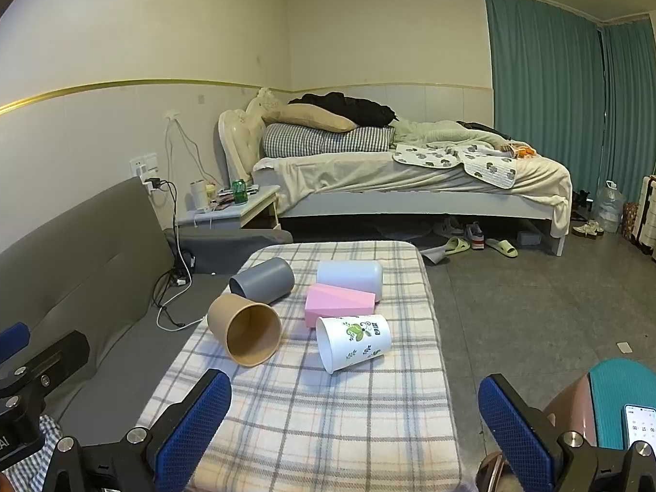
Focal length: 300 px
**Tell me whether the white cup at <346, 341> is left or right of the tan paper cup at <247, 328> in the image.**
Right.

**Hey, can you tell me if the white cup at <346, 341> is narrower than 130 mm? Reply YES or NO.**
YES.

